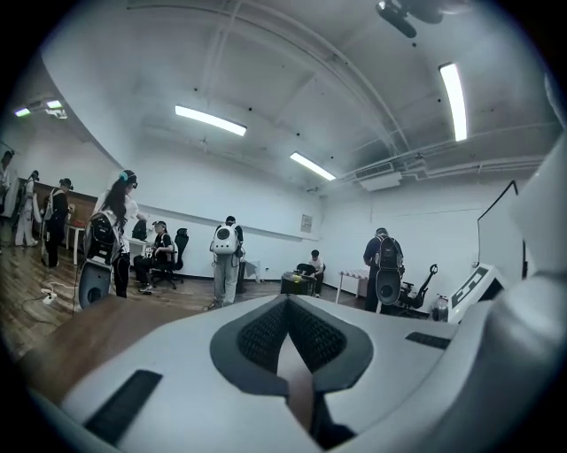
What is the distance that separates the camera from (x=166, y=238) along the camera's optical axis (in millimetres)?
2074

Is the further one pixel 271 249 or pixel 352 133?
pixel 271 249

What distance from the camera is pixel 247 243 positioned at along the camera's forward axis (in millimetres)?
3711

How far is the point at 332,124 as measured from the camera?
7.412ft

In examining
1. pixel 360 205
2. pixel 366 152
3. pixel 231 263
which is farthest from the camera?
pixel 360 205

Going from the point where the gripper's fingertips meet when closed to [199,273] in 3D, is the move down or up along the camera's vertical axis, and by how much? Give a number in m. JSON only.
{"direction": "down", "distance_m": 1.114}

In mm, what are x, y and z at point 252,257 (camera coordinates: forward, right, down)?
(3778, -975, 862)

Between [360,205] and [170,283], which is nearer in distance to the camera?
[170,283]

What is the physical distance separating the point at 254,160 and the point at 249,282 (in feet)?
11.386

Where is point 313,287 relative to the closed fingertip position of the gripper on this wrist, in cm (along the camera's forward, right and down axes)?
(303.1, 65.0, 140.9)

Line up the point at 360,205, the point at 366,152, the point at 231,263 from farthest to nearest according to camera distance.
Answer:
1. the point at 360,205
2. the point at 366,152
3. the point at 231,263

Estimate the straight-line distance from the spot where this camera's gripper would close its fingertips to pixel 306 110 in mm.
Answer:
3038

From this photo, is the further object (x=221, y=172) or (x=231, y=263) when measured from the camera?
(x=221, y=172)

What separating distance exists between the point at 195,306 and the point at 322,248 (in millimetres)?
4127

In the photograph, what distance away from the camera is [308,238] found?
476.1 cm

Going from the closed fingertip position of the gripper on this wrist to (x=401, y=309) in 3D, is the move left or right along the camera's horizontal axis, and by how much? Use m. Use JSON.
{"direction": "right", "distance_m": 2.490}

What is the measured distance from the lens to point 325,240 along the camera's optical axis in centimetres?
472.5

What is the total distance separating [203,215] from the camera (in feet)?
10.175

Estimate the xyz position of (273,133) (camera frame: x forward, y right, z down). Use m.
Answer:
(2.686, -0.304, -2.182)

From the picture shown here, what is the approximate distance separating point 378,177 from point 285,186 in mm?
2747

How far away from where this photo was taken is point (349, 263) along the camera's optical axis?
3784 mm

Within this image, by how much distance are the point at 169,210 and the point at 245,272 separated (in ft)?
8.183

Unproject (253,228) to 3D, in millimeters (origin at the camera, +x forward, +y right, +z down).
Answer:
(3810, -946, 12)

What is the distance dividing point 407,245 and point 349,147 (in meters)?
2.743

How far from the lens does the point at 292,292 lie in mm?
2589

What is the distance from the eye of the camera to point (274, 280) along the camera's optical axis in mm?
4074

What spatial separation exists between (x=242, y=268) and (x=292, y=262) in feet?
6.670
